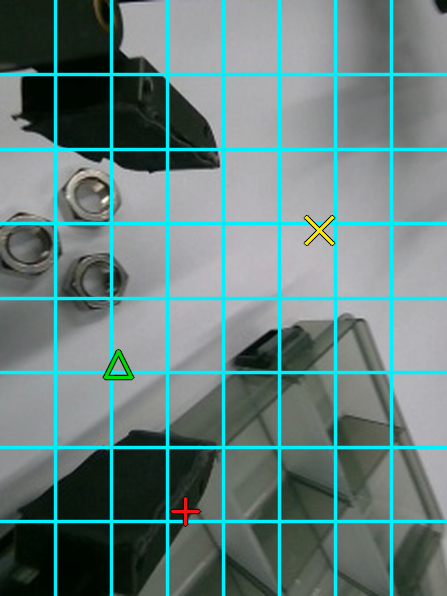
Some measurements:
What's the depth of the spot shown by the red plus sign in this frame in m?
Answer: Depth: 0.084 metres.
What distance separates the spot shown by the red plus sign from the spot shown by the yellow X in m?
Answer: ~0.190 metres
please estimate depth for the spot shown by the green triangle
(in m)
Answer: Roughly 0.165 metres from the viewpoint.
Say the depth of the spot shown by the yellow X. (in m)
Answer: The camera is 0.241 metres from the spot shown by the yellow X.
